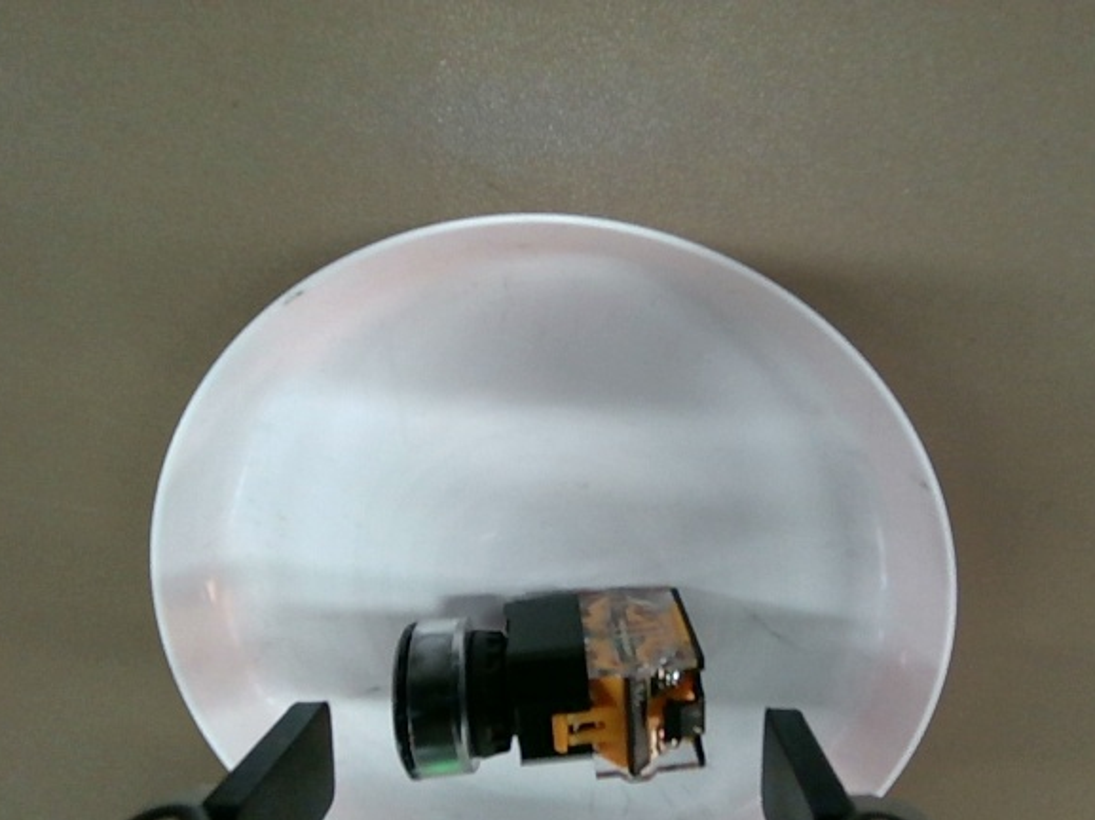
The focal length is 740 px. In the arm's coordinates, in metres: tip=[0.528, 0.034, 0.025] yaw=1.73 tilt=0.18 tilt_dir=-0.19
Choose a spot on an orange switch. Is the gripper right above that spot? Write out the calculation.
Orange switch: pixel (553, 707)
Where the gripper would land: (554, 726)
Offset right in the image ~ 0.002 m
Offset up in the image ~ 0.010 m
Image right, in the arm's axes = (cos(yaw), sin(yaw)) = (cos(1.73), sin(1.73)) = (-0.159, 0.987)
Image up, in the arm's axes = (-sin(yaw), cos(yaw)) = (-0.987, -0.159)
Move = offset right * image right + offset up * image up = 0.002 * (-0.159, 0.987) + 0.010 * (-0.987, -0.159) = (-0.010, 0.000) m
Target = tip + move = (0.528, 0.034) + (-0.010, 0.000) = (0.518, 0.034) m
Distance to move = sqrt((-0.010)**2 + 0.000**2) = 0.010 m
Lined up (within 0.02 m)? 0.010 < 0.02, so yes
